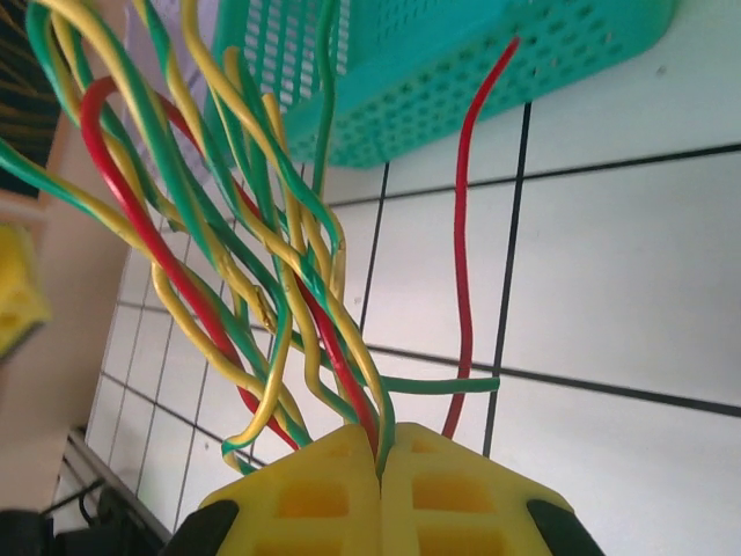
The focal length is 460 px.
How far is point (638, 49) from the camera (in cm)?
20.0
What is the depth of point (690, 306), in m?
0.176
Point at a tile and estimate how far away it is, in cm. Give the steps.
Position in the image: (626, 289)
Edges: (622, 169), (622, 385)
Size in the image = 385 − 169 = 216 px
Actual size ≈ 9.5 cm
Distance from the camera = focal length × actual size ÷ size in the image = 460 × 9.5 ÷ 216 = 20.2 cm
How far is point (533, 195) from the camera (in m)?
0.232
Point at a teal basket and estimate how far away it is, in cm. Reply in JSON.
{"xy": [412, 60], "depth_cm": 16.0}
